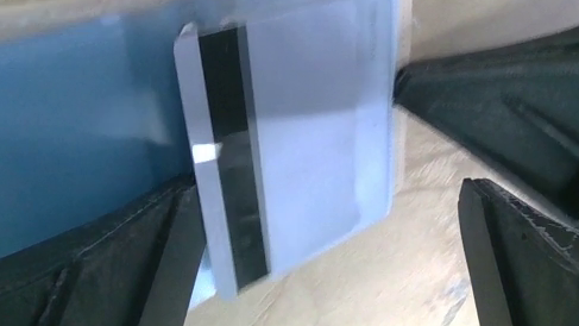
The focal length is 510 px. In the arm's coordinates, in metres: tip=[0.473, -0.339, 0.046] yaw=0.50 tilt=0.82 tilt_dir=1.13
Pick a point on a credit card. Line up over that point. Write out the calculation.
Credit card: at (294, 136)
Spot straight below the gripper: (296, 161)
Error right in the picture ≈ -0.001 m
Error up in the picture ≈ 0.009 m
Picture right, in the arm's axes = (cos(yaw), sin(yaw)) = (cos(0.50), sin(0.50)) = (0.878, 0.479)
Picture up, in the arm's axes = (-sin(yaw), cos(yaw)) = (-0.479, 0.878)
Move = error right · picture right + error up · picture up = -0.001 · (0.878, 0.479) + 0.009 · (-0.479, 0.878) = (-0.005, 0.007) m
New position = tip + move = (0.473, -0.339) + (-0.005, 0.007) = (0.468, -0.332) m
Distance to move = √((-0.005)² + 0.007²) = 0.009 m
Lined up before moving (within 0.02 m)? 0.009 < 0.02, so yes
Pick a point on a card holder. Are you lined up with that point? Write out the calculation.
Card holder: at (2, 118)
Spot straight below the gripper: (296, 161)
Error right in the picture ≈ -0.071 m
Error up in the picture ≈ 0.033 m
Picture right, in the arm's axes = (cos(yaw), sin(yaw)) = (cos(0.50), sin(0.50)) = (0.878, 0.479)
Picture up, in the arm's axes = (-sin(yaw), cos(yaw)) = (-0.479, 0.878)
Move = error right · picture right + error up · picture up = -0.071 · (0.878, 0.479) + 0.033 · (-0.479, 0.878) = (-0.078, -0.005) m
New position = tip + move = (0.473, -0.339) + (-0.078, -0.005) = (0.395, -0.344) m
Distance to move = √((-0.078)² + (-0.005)²) = 0.078 m
Lined up (within 0.02 m)? 0.078 ≥ 0.02, so no
